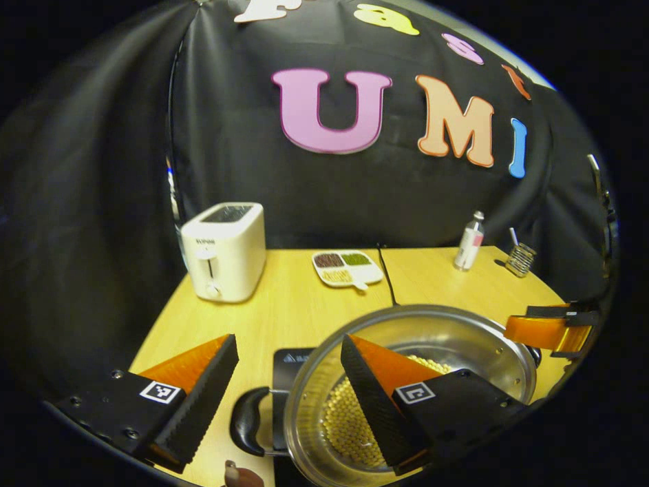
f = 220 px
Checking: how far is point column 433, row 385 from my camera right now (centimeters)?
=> 6.9
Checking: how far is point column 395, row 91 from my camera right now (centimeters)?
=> 44.3
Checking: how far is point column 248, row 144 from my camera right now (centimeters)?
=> 51.8
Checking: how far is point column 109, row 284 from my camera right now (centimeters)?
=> 27.1
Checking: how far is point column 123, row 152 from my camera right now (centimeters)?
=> 27.9
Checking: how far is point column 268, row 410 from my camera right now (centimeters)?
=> 19.1
